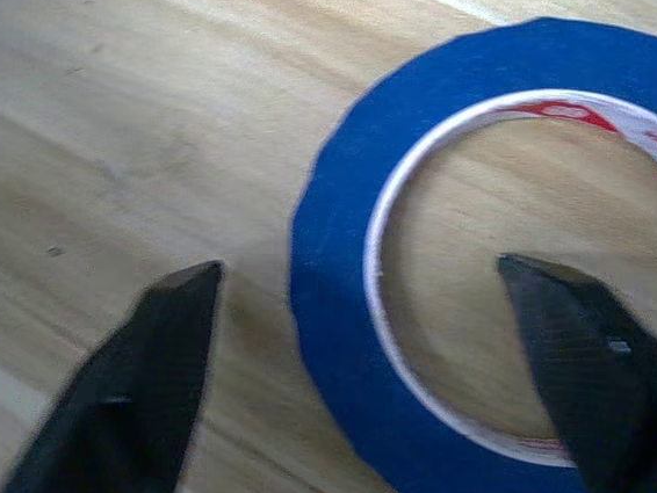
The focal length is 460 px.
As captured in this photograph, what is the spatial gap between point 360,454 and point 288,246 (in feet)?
0.161

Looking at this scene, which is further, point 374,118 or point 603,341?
point 374,118

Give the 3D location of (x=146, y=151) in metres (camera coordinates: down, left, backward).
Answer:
(-0.025, 0.048, -0.118)

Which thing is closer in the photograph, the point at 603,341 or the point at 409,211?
the point at 603,341

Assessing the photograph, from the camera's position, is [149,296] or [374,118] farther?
[374,118]

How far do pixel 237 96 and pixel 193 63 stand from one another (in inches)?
0.63

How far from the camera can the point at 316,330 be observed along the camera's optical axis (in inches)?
4.10

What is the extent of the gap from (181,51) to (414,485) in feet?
0.394

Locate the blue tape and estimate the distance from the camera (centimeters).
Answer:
[343, 340], 10.3 centimeters

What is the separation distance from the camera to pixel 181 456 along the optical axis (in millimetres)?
78

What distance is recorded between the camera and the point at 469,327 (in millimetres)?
107

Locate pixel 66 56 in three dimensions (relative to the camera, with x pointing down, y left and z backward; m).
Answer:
(-0.053, 0.073, -0.122)

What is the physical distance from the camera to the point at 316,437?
10.6 cm

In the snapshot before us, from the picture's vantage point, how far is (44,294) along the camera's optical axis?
0.383ft

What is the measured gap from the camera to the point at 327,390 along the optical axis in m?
0.102

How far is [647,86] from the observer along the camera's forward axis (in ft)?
0.340

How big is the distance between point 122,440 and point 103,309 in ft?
0.191

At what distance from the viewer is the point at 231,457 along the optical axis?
10.7 cm
